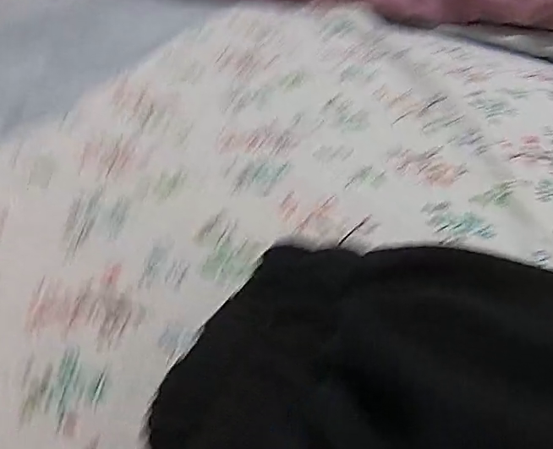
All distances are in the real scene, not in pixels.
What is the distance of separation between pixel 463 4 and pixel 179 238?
0.52 metres

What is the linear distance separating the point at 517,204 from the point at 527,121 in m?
0.14

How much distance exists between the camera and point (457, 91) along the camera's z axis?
0.53 meters

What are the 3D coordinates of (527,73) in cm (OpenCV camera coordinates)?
(25.1, -16.5, 60.7)

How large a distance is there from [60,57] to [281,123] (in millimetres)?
235

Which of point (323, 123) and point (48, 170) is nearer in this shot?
point (48, 170)

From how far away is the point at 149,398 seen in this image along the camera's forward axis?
24.3 cm

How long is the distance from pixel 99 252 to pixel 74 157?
0.11 metres

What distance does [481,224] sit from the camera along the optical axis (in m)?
0.37

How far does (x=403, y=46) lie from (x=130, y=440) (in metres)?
0.50

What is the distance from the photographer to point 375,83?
1.743 feet

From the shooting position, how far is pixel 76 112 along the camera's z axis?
18.07 inches

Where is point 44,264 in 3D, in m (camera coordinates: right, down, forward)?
(-0.119, 0.016, 0.308)

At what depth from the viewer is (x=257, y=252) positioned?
327 mm

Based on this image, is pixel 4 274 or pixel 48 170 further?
pixel 48 170

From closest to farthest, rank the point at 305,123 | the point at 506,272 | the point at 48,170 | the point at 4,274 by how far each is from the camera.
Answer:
1. the point at 506,272
2. the point at 4,274
3. the point at 48,170
4. the point at 305,123

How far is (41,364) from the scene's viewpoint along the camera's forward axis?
9.94 inches

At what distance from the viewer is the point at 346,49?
0.59 m

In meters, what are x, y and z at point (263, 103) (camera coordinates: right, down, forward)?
(-0.011, -0.095, 0.488)

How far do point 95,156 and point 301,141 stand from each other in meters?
0.14

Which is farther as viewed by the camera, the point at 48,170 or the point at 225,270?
the point at 48,170

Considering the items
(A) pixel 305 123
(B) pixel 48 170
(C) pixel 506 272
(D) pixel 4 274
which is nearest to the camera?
(C) pixel 506 272

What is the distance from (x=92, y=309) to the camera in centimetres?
28.3
